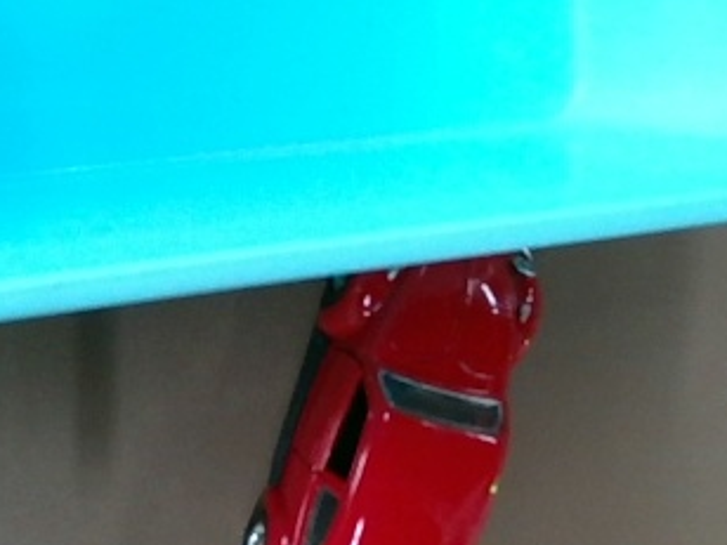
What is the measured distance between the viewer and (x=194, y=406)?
0.639ft

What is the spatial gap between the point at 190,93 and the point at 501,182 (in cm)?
7.1

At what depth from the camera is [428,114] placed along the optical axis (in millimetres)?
203

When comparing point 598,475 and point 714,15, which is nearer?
point 714,15

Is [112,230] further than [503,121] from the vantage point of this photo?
No

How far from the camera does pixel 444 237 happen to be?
0.116 m

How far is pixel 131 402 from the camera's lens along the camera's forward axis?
0.623 ft

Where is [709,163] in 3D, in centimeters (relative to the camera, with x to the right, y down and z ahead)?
(5.6, -1.7, 15.1)

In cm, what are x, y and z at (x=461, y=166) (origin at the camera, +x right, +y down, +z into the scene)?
(1.7, -1.9, 16.7)

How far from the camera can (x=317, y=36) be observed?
193 millimetres

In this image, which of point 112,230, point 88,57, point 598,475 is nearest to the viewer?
point 112,230

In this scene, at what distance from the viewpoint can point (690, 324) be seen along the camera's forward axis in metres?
0.239

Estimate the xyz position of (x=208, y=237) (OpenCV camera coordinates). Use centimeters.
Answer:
(-2.0, -0.4, 11.9)

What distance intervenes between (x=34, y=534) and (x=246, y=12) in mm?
116

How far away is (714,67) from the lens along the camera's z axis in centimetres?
18.0

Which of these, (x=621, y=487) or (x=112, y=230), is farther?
(x=621, y=487)

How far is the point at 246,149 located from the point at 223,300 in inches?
1.25

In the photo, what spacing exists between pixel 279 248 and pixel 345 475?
0.268 feet

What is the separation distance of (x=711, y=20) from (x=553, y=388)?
0.091m

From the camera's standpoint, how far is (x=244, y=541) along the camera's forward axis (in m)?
0.200

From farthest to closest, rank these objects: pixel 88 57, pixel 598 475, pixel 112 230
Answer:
1. pixel 598 475
2. pixel 88 57
3. pixel 112 230

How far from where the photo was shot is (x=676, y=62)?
0.188 meters

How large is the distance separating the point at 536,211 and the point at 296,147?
0.079 m
